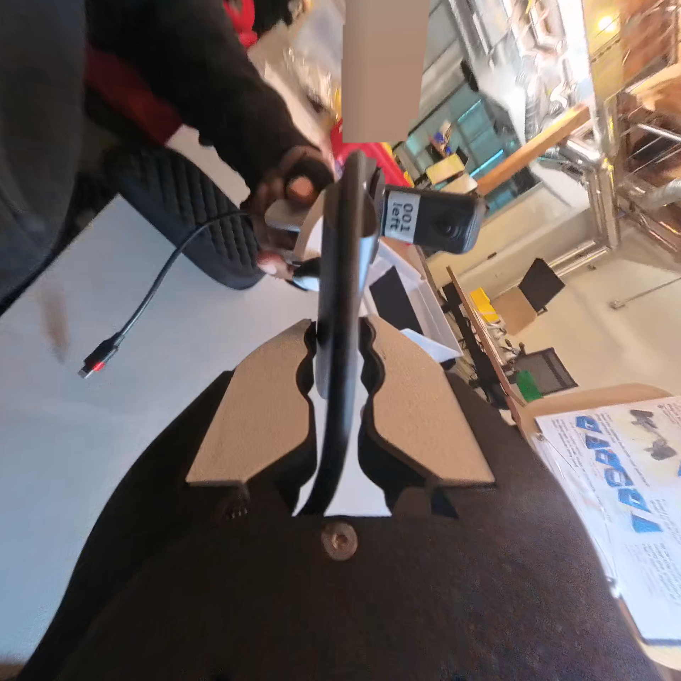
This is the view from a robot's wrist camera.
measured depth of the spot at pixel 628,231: 435 centimeters
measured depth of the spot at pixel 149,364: 22 centimeters
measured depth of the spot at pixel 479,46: 484 centimeters
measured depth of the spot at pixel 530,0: 363 centimeters
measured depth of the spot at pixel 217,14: 25 centimeters
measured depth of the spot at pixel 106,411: 19 centimeters
